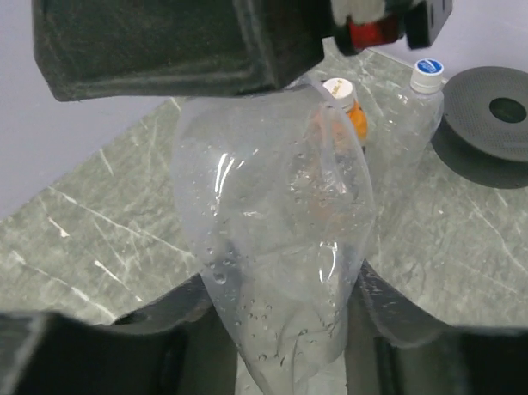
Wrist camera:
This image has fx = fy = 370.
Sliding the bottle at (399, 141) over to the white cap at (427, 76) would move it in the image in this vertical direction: up.
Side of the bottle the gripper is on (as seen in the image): left
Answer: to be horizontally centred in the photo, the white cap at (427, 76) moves left.
